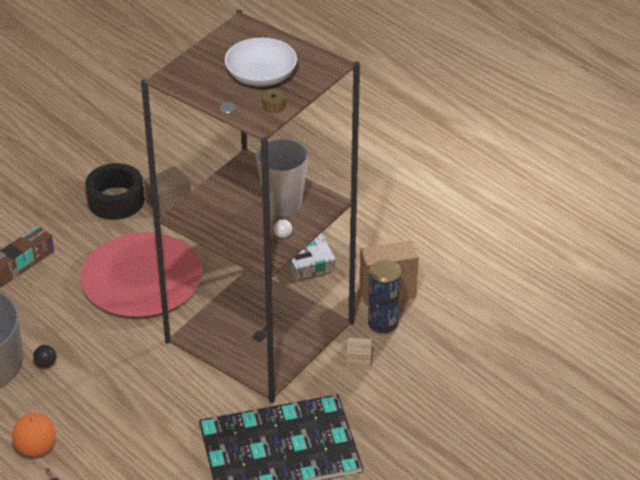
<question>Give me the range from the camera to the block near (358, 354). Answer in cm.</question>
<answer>268 centimeters</answer>
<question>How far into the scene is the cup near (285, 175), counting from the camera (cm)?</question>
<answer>250 centimeters</answer>
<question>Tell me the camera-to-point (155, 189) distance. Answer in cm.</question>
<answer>252 centimeters</answer>
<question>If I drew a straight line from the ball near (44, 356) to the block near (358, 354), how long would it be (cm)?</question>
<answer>52 centimeters</answer>
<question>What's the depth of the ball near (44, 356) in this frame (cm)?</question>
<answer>268 centimeters</answer>
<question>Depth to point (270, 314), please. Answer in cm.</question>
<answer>251 centimeters</answer>
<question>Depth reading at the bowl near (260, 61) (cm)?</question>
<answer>241 centimeters</answer>
